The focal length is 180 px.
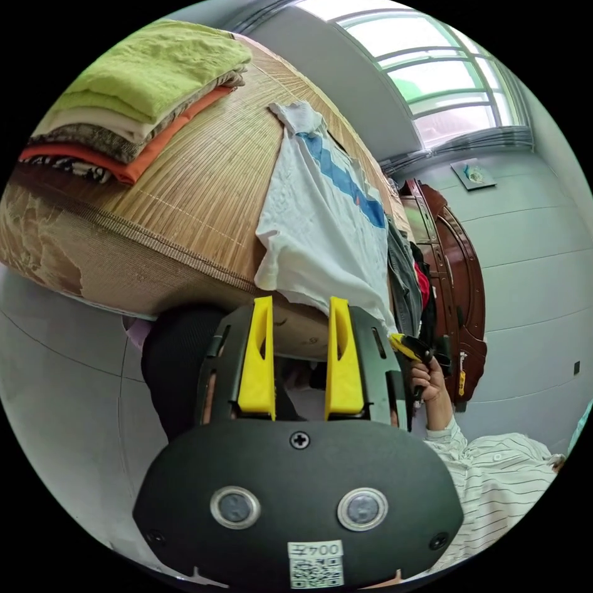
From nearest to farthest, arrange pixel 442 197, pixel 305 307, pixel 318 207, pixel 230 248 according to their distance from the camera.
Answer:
1. pixel 230 248
2. pixel 305 307
3. pixel 318 207
4. pixel 442 197

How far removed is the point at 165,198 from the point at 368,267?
1.764ft

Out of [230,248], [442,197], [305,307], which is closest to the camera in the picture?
[230,248]

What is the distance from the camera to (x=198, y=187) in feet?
0.57

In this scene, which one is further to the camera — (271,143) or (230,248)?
(271,143)

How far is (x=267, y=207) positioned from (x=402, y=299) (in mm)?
690

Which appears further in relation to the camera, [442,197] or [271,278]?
[442,197]

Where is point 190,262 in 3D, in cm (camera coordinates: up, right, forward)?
(3.5, -10.9, 16.1)

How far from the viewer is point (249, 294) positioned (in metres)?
0.22

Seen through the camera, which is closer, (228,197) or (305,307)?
(228,197)

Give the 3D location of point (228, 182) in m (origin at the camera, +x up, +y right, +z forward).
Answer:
(0.159, -0.096, 0.208)

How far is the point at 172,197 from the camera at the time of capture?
149 millimetres

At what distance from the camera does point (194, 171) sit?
0.17m

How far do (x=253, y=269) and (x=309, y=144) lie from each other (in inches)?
18.80

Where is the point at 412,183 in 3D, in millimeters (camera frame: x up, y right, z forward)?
(1506, 1531, 1753)

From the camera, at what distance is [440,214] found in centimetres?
150.5

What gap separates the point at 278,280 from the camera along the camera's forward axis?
23.3 centimetres

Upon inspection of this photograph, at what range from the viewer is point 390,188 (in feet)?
5.23

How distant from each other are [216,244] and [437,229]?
2089 mm

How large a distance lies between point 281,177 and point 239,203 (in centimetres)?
13.8

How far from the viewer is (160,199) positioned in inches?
5.47

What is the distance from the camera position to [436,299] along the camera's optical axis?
1217 mm

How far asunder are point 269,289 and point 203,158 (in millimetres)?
210
